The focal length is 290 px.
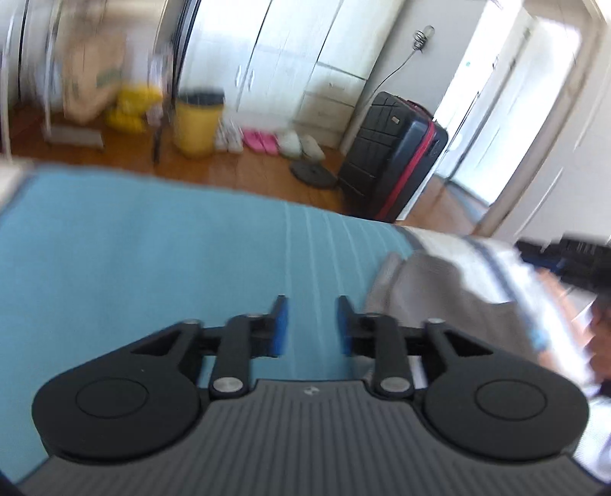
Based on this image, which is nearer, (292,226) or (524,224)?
(292,226)

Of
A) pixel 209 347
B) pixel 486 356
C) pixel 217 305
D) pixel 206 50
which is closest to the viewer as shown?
pixel 486 356

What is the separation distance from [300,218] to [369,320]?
0.175 meters

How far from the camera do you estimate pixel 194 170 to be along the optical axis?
3.478ft

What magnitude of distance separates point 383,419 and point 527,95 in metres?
2.702

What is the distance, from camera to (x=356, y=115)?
1.591 m

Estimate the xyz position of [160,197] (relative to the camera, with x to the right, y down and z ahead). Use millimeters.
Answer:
(-129, -46, 220)

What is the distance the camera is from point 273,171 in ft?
4.129

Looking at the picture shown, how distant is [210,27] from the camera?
100.1cm

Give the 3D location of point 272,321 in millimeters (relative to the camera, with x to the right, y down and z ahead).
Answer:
(-14, 28, 108)

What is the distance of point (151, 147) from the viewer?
1078 millimetres

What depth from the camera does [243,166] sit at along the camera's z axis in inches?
47.25

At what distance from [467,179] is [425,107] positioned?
5.053 ft

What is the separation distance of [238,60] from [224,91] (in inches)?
7.06

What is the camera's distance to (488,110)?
1.828 meters

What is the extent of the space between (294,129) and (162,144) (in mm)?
752

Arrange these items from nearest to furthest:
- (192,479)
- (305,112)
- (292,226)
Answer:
(192,479)
(292,226)
(305,112)

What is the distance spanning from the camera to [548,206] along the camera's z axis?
126.2 centimetres

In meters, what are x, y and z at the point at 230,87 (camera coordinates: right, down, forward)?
(-0.410, -0.843, 1.263)

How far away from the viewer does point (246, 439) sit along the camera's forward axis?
45mm

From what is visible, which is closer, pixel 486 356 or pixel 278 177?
pixel 486 356

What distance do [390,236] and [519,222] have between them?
1704 millimetres

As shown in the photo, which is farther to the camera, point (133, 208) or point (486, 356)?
point (133, 208)
